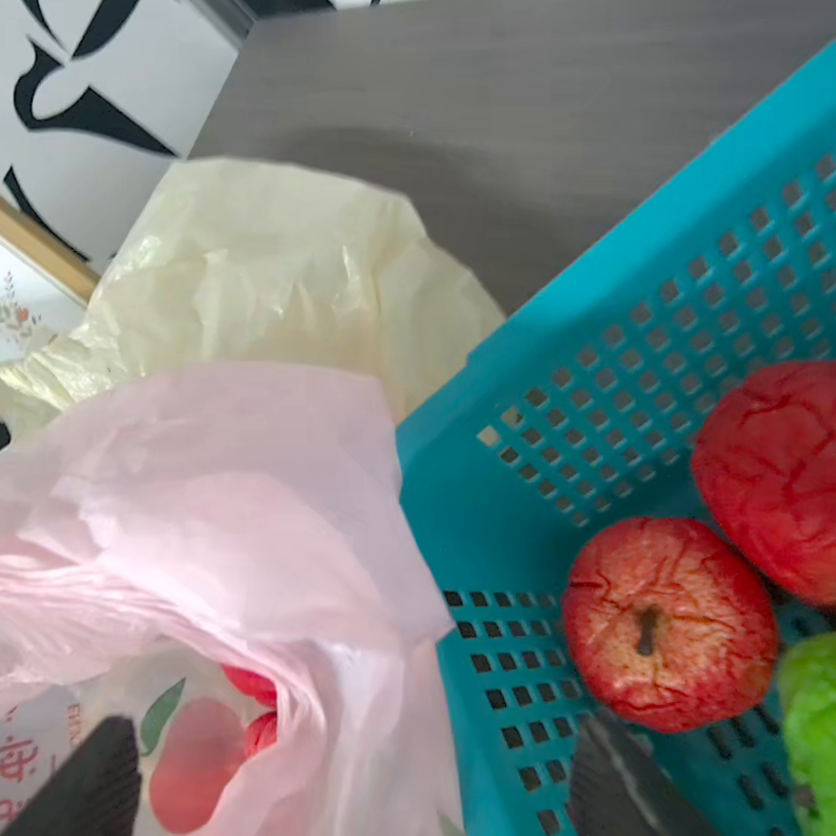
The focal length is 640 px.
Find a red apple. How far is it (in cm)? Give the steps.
Pixel: (667, 625)
Opposite edges: (571, 654), (765, 589)
Apparent size = √((765 - 571)² + (654 - 589)²) = 205 px
Actual size ≈ 6.2 cm
Distance from the camera = focal length · actual size / apparent size = 640 · 6.2 / 205 = 19.4 cm
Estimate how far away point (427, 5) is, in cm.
51.7
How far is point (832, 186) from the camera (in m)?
0.194
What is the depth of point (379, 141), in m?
0.489
